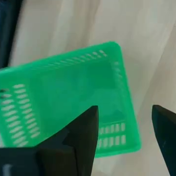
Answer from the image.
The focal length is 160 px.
### Give the straight-line distance between the green basket at [56, 95] and the tool tip. Tell me briefly.
It's 0.138 metres.

